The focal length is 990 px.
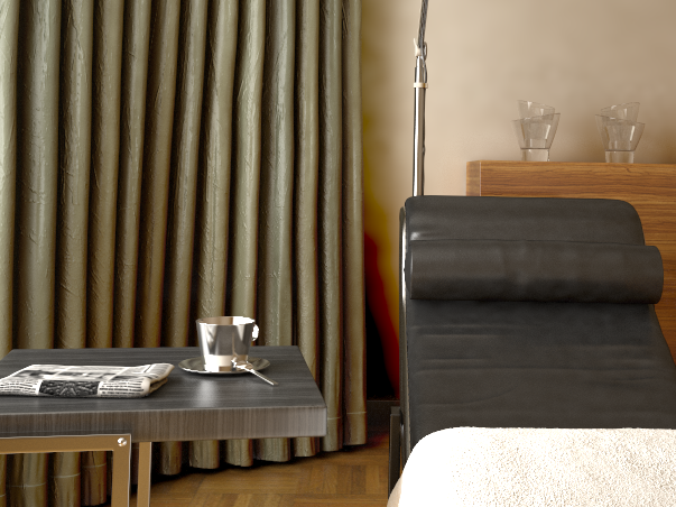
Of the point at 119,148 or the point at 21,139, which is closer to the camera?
the point at 21,139

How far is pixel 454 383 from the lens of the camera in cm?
203

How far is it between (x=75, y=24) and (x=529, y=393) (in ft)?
4.57

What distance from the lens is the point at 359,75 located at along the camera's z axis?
10.2 ft

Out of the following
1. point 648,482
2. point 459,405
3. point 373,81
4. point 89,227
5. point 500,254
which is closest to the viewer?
point 648,482

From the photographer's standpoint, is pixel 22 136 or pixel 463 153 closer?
pixel 22 136

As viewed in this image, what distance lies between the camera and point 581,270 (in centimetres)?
215

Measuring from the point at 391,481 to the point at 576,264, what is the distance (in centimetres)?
61

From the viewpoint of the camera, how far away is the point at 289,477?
9.49ft

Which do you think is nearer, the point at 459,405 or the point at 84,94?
the point at 459,405

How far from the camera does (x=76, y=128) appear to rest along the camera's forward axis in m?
2.46

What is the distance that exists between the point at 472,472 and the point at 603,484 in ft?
0.50

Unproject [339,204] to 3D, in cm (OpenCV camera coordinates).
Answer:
(0, -15, 306)

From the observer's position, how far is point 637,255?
2.16 metres

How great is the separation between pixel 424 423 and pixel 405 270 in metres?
0.39

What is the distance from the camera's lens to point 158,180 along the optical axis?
2.69m

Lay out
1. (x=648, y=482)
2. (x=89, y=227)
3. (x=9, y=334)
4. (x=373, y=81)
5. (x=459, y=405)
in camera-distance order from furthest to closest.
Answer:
(x=373, y=81) > (x=89, y=227) > (x=9, y=334) > (x=459, y=405) > (x=648, y=482)

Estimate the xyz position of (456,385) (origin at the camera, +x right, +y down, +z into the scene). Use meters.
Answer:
(0.24, 0.26, 2.03)

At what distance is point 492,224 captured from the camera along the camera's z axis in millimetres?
2323

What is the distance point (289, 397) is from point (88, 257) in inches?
48.0

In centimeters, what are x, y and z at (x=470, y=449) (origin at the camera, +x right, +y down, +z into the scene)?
(17, 24, 126)

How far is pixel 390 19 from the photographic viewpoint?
10.8 ft

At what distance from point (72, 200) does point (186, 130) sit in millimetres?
422
